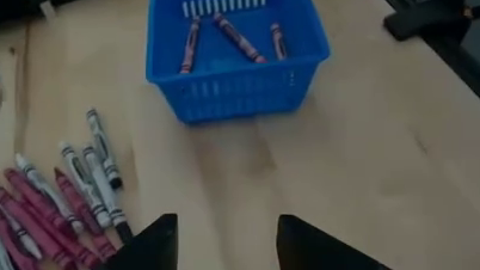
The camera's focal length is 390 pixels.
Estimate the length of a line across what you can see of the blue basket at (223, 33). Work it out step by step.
Physical size ≈ 11.3 cm
Edges: (147, 44), (319, 21)
Size in the image = √((319 − 147)² + (44 − 21)²) = 174 px
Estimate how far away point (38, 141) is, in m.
0.303
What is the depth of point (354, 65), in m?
0.299
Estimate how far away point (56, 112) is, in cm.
32.0
